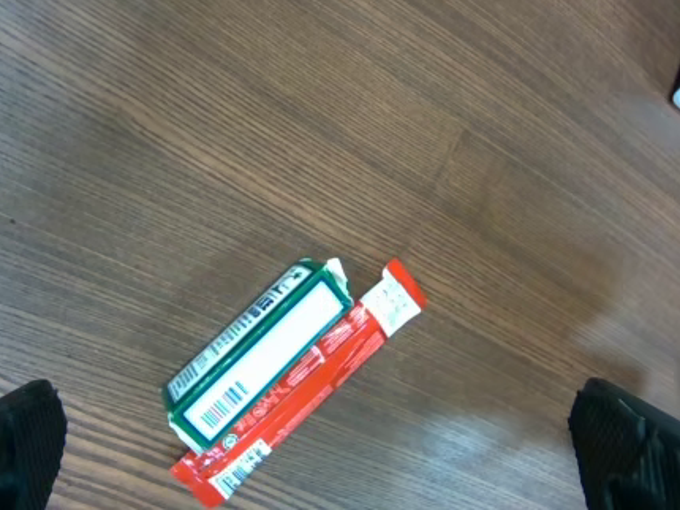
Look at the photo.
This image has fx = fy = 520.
Find the true width of the green packet near (x=233, y=372). Report lengths in cm.
3.4 centimeters
If you measured the green packet near (x=233, y=372) with a tape, what would you get along its longest side (cm)?
10.1 centimeters
How far off is the orange barcoded packet near (x=212, y=472) from whoever took this picture (cm)?
24.7 centimeters
